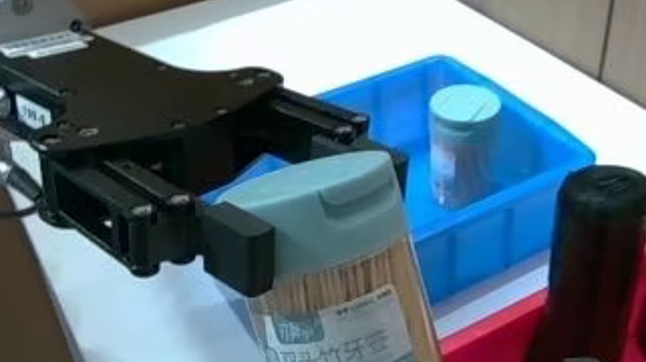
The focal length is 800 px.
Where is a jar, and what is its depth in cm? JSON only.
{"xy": [345, 328], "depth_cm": 19.9}
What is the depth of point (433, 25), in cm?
83.6
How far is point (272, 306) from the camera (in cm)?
20.2
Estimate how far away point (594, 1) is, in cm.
71.0
